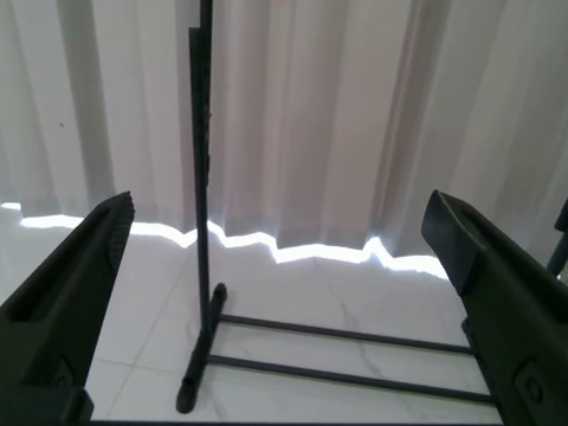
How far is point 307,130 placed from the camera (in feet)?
4.09

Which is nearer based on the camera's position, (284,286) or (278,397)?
(278,397)

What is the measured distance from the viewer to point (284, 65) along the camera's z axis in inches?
45.68

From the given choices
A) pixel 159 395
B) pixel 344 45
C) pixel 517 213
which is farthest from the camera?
pixel 517 213

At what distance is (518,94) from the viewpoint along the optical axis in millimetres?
1126

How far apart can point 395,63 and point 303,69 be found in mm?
258

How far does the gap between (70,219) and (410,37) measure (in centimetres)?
128.4

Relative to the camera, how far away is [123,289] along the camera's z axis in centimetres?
112.4

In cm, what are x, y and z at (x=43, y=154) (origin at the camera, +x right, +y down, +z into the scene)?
(-86.7, -21.2, 131.2)

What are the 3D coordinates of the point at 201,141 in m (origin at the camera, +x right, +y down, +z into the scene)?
(-0.150, -0.130, 0.691)

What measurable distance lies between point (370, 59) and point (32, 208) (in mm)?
1298

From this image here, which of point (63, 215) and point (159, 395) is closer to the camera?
point (159, 395)

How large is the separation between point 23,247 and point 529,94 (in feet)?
5.30

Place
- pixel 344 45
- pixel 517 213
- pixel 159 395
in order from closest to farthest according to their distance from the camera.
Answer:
1. pixel 159 395
2. pixel 344 45
3. pixel 517 213

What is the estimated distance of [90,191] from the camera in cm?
136.4

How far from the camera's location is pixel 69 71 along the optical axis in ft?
3.83

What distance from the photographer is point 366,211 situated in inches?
53.59

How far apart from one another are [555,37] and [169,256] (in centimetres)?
126.5

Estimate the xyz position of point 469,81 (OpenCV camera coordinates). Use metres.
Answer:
(0.515, -0.370, 1.129)

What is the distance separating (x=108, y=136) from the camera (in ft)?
4.28

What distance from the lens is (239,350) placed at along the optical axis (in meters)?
0.99

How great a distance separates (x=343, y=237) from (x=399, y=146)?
1.219ft
